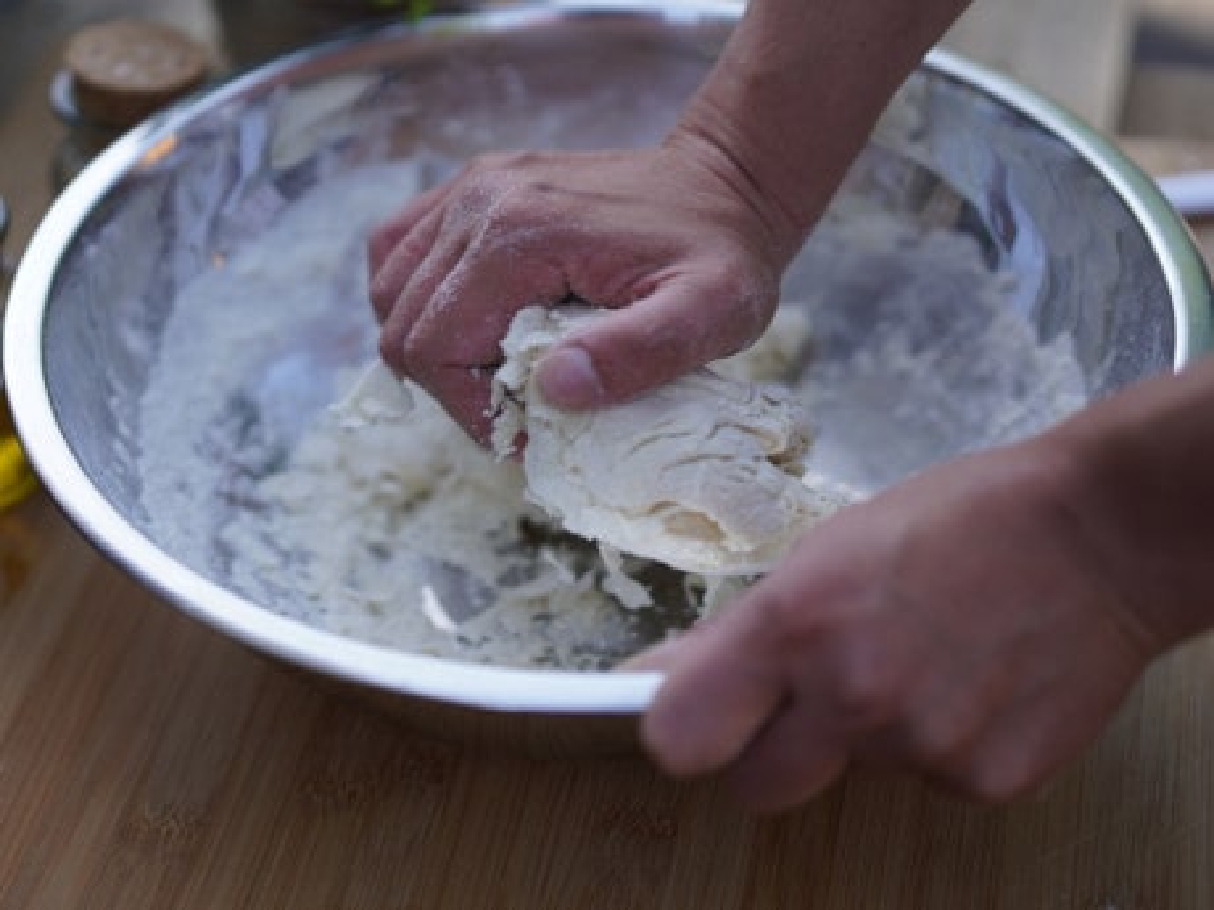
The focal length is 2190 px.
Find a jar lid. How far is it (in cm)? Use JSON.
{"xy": [130, 69], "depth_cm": 95.4}
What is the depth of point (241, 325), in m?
0.888
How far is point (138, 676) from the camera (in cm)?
76.3
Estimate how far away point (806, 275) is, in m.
0.931
